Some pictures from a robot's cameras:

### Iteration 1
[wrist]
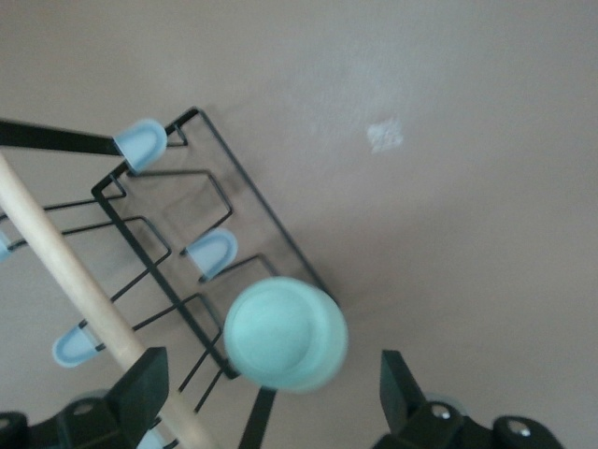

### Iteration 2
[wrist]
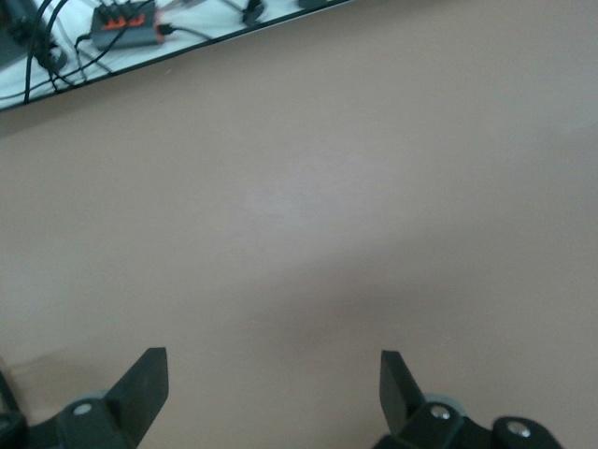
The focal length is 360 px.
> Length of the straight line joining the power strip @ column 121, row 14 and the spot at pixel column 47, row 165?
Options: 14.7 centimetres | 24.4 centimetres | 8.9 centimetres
24.4 centimetres
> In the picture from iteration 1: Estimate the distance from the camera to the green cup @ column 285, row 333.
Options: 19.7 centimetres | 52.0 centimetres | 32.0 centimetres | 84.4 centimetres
19.7 centimetres
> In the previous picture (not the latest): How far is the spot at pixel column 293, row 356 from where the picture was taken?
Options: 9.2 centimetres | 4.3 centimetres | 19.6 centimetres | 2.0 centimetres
19.6 centimetres
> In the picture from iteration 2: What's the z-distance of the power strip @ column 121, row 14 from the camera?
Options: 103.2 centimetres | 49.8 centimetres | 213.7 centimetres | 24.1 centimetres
49.8 centimetres
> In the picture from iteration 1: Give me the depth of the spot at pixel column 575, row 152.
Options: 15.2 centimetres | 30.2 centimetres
30.2 centimetres
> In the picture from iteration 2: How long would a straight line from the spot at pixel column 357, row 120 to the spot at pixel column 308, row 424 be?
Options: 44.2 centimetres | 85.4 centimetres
44.2 centimetres
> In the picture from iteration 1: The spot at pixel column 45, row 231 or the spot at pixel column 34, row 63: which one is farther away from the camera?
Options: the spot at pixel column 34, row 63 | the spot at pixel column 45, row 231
the spot at pixel column 34, row 63
